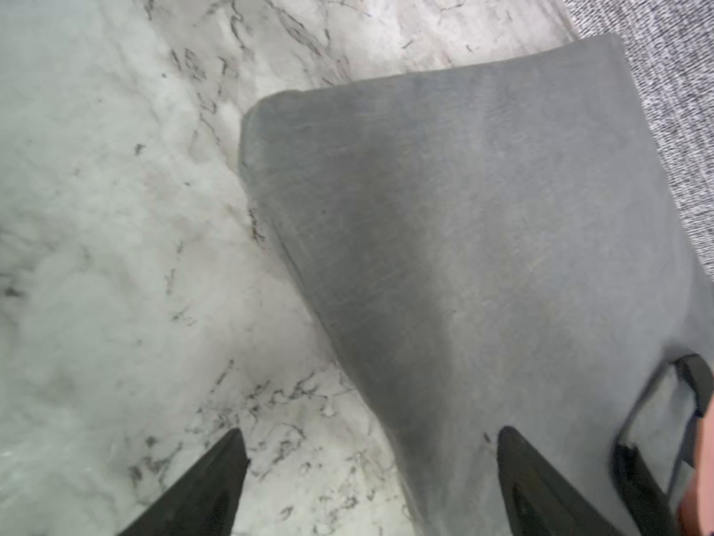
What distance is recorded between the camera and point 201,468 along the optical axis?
74 millimetres

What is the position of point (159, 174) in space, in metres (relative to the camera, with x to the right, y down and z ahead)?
(-0.076, -0.034, 0.118)

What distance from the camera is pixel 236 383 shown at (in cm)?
12.2

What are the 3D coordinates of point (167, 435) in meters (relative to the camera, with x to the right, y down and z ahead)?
(-0.069, 0.057, 0.109)

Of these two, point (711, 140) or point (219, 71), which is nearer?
point (219, 71)

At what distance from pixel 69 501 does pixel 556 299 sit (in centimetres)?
24.1

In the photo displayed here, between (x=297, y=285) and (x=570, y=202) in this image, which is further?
(x=570, y=202)

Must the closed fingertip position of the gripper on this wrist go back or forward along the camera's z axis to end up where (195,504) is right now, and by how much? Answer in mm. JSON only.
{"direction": "back", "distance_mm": 27}

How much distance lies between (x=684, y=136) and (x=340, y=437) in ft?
1.588

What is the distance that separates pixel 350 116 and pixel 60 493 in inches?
6.74

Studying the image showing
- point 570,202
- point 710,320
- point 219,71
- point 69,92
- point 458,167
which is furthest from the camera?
point 710,320

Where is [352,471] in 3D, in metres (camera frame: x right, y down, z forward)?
(-0.002, 0.089, 0.140)

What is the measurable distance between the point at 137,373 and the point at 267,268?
0.190ft

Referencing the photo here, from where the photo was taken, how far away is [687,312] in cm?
31.2

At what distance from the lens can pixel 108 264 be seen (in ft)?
0.351

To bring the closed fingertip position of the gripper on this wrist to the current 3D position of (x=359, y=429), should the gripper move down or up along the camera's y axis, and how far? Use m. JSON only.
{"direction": "down", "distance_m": 0.022}

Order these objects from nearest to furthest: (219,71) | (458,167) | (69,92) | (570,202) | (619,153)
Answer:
(69,92) < (219,71) < (458,167) < (570,202) < (619,153)

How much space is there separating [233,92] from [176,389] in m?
0.118

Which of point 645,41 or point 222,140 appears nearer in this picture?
point 222,140

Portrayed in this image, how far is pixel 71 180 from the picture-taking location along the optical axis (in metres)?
0.106

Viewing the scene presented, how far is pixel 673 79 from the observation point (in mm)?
320

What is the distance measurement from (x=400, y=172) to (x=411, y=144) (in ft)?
0.058

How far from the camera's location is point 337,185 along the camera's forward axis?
13.9cm

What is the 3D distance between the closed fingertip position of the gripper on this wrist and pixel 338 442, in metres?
0.051

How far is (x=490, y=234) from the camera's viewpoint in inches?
6.63

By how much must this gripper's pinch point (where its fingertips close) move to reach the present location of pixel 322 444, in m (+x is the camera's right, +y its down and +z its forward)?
(-0.017, 0.023, 0.040)

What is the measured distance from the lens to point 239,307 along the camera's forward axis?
0.412 feet
